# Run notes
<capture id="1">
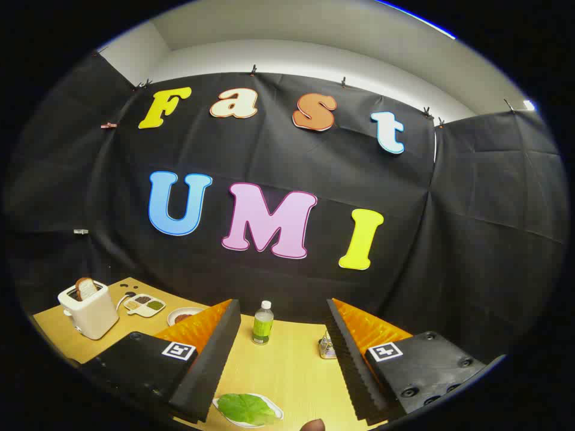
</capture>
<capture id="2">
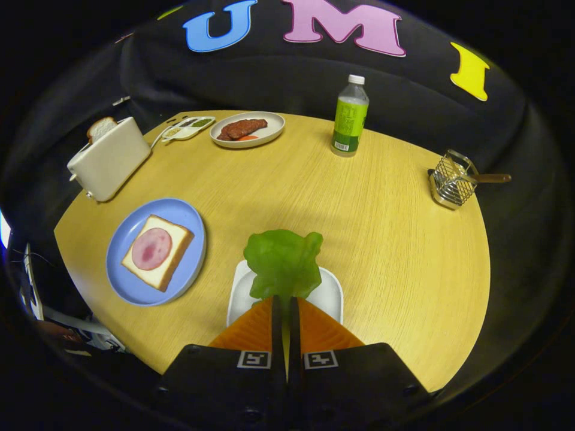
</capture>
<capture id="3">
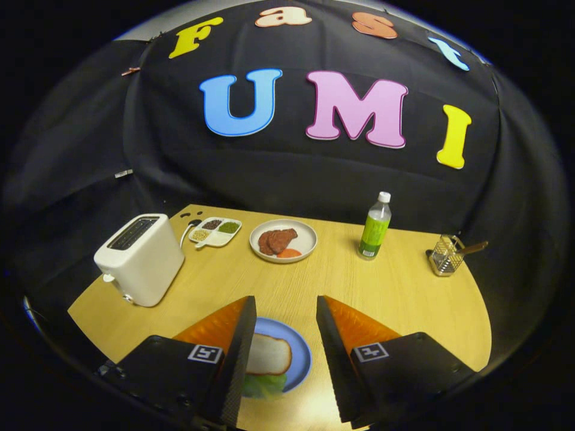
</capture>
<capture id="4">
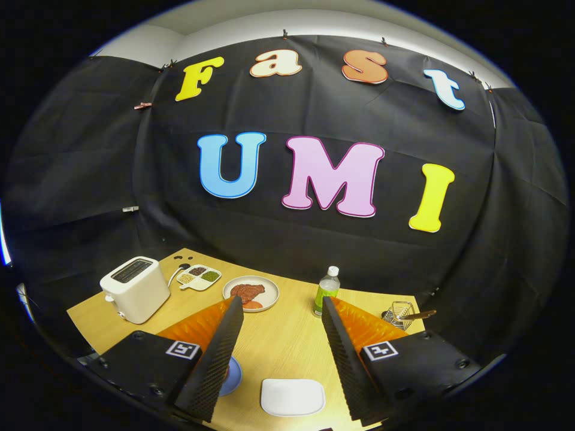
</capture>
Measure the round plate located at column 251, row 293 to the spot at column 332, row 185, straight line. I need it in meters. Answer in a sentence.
Going straight from the round plate located at column 251, row 293 to the spot at column 332, row 185 covers 0.526 m.

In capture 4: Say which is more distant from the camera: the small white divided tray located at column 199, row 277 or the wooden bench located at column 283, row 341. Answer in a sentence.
As for the small white divided tray located at column 199, row 277 and the wooden bench located at column 283, row 341, the farther away is the small white divided tray.

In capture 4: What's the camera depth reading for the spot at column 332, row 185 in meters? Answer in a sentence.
In camera coordinates, the spot at column 332, row 185 has a depth of 0.697 m.

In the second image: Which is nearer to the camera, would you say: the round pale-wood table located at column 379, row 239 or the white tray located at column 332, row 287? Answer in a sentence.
Between the white tray located at column 332, row 287 and the round pale-wood table located at column 379, row 239, the nearer to the camera turns out to be the white tray.

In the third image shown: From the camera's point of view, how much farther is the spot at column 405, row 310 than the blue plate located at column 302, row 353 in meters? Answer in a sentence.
Behind the blue plate located at column 302, row 353, at a greater camera distance, sits the spot at column 405, row 310, by 0.076 m.

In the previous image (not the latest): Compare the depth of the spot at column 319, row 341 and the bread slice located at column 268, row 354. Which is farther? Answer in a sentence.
When the spot at column 319, row 341 and the bread slice located at column 268, row 354 are compared by camera distance, the farther is the spot at column 319, row 341.

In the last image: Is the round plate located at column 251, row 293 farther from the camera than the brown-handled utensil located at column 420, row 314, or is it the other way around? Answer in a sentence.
Of the round plate located at column 251, row 293 and the brown-handled utensil located at column 420, row 314, the one farther from the camera is the round plate.

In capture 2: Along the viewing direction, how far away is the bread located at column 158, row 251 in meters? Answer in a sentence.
Seen from the camera, the bread located at column 158, row 251 lies at a depth of 0.245 m.

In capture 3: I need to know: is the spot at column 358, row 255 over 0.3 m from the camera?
Yes

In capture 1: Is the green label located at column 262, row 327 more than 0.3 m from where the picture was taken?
Yes

